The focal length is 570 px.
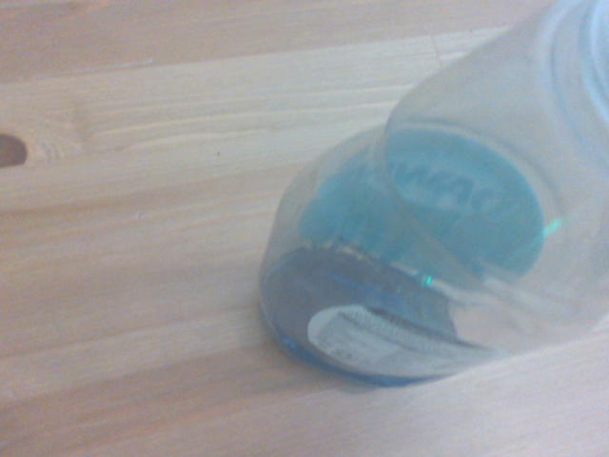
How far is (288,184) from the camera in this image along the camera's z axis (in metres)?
0.321

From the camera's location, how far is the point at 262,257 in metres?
0.307

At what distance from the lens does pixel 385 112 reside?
1.127ft
